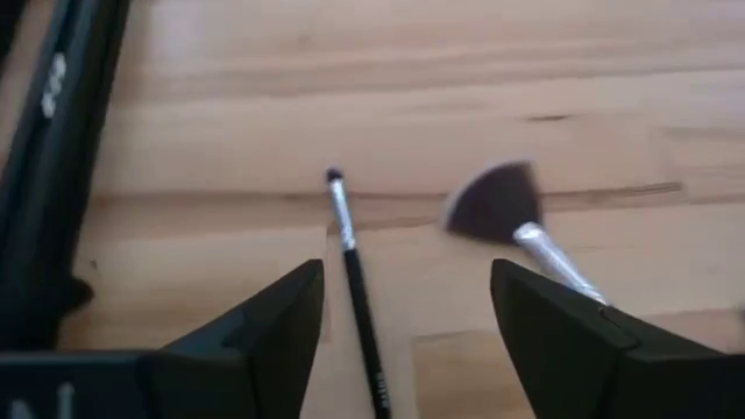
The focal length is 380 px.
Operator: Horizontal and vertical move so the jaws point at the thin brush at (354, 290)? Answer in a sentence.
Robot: Centering the claw on the thin brush at (354, 290) means moving it 0.018 m to the left and 0.020 m down.
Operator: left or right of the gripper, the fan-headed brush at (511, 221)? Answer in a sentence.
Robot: In the photo, the fan-headed brush at (511, 221) is found to the right of the gripper.
